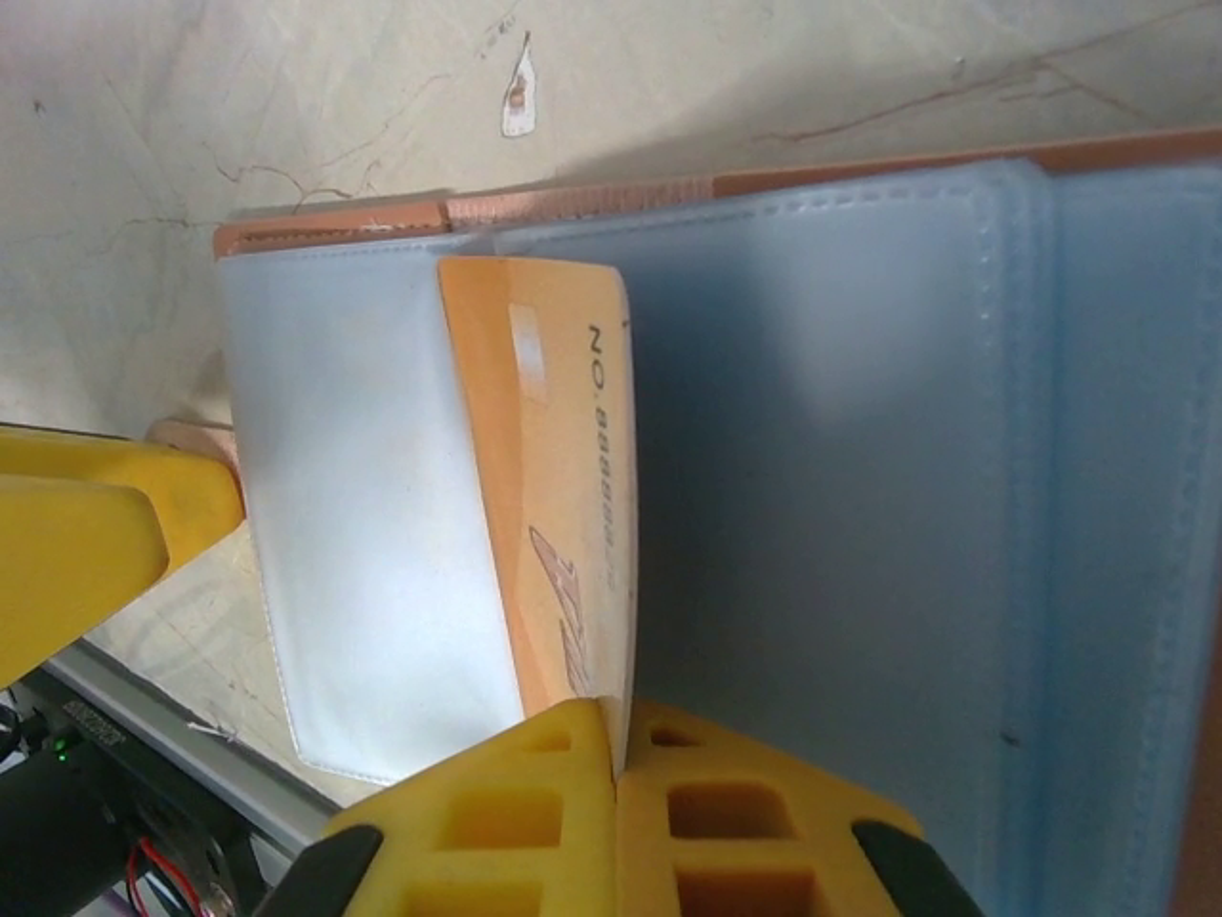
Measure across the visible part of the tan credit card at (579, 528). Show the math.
Actual size ~ 5.2 cm
Opposite edges: (526, 258), (624, 752)
Size in the image = sqrt((624 - 526)**2 + (752 - 258)**2) = 504 px
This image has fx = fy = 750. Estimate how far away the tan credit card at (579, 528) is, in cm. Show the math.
Distance from the camera = focal length * actual size / size in the image = 750 * 5.2 / 504 = 7.7 cm
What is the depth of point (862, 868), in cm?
5.6
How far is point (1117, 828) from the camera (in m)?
0.07
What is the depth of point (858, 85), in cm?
7.0
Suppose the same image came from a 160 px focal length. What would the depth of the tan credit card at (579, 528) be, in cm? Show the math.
Distance from the camera = focal length * actual size / size in the image = 160 * 5.2 / 504 = 1.7 cm
